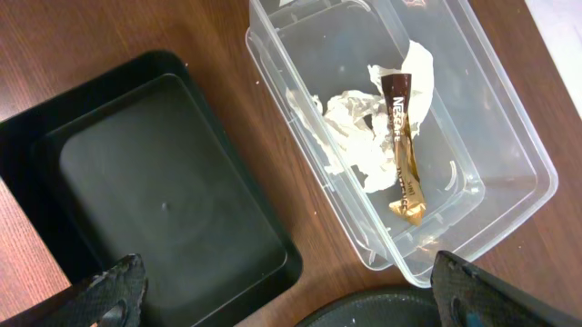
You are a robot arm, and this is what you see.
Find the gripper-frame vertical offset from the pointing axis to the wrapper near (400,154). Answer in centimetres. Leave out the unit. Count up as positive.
-6.4

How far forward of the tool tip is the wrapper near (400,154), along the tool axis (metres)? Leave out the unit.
0.232

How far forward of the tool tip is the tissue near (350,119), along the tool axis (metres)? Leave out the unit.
0.255

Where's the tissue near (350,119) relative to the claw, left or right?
right

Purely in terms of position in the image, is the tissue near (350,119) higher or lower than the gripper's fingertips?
higher

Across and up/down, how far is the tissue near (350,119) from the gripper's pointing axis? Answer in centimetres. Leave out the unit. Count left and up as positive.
(-6.7, -3.0)

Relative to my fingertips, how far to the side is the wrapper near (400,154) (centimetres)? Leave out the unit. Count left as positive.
-12.2

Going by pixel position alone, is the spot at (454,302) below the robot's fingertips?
yes

